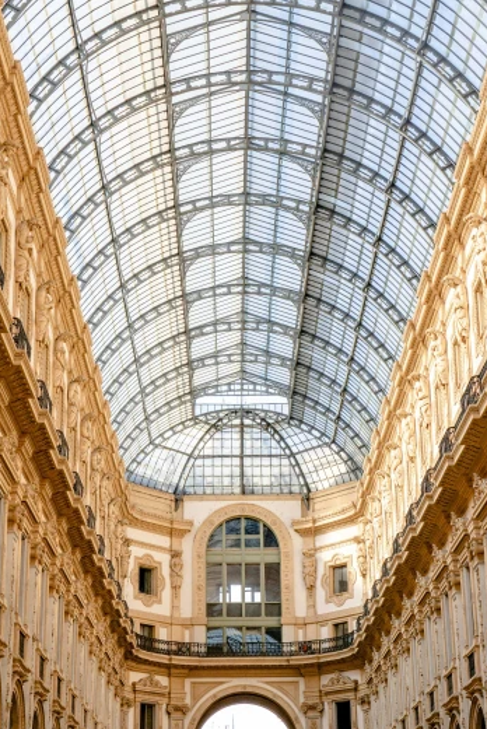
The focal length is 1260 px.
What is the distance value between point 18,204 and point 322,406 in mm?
34694

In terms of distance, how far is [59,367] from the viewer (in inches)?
1427

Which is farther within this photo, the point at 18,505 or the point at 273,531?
the point at 273,531

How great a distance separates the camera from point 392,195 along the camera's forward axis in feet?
133

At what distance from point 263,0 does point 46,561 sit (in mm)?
16827

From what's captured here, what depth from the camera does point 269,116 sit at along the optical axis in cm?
4241

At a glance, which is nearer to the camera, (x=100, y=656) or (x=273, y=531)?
(x=100, y=656)

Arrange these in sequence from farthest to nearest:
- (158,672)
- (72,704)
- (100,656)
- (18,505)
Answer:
(158,672)
(100,656)
(72,704)
(18,505)

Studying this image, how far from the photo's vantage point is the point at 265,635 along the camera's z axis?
60.2 metres

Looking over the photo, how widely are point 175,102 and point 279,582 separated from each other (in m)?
28.9

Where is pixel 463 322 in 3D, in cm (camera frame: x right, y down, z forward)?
(559, -106, 3204)

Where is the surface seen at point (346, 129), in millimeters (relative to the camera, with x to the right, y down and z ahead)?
(3239, -7392, 40046)

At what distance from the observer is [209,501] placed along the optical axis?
6291cm

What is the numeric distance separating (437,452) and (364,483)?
19.3 meters

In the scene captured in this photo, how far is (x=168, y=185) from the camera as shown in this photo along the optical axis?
146 ft

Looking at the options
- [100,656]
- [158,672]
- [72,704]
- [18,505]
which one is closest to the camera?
[18,505]

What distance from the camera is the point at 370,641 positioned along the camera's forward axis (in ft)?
171

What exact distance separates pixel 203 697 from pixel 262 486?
11.7 m

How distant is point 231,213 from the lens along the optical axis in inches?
1925

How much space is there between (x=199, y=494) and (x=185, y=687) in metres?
10.1

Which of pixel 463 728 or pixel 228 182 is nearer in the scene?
pixel 463 728

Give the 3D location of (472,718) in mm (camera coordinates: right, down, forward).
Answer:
(5627, 8705, 30751)

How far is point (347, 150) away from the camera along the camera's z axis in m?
41.1
